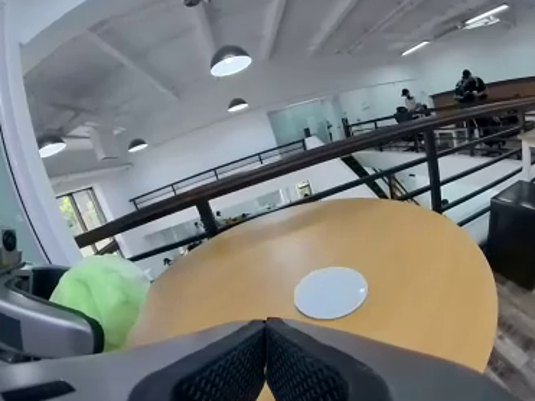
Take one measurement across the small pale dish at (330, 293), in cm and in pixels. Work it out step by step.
Real size ≈ 15.3 cm
Opposite edges: (294, 293), (367, 293)
Size in pixels = 367 − 294 = 73 px
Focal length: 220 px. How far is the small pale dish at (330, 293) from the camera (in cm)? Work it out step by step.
Distance = focal length × real size / size in pixels = 220 × 15.3 / 73 = 46.1 cm
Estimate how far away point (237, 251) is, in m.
0.792
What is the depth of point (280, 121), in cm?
632.7
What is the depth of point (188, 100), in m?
5.613
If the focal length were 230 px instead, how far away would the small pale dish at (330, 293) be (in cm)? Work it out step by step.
Distance = focal length × real size / size in pixels = 230 × 15.3 / 73 = 48.2 cm
